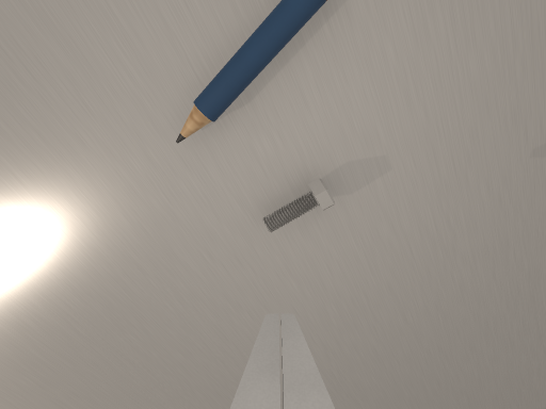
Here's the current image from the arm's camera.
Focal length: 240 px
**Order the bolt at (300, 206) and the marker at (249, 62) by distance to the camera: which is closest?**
the marker

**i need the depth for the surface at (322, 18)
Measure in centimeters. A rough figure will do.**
~13 centimeters

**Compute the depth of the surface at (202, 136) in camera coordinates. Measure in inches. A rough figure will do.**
~6 inches

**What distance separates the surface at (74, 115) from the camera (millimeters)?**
~143 millimeters

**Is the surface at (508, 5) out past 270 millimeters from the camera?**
no

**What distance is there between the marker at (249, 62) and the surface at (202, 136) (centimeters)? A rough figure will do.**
~5 centimeters

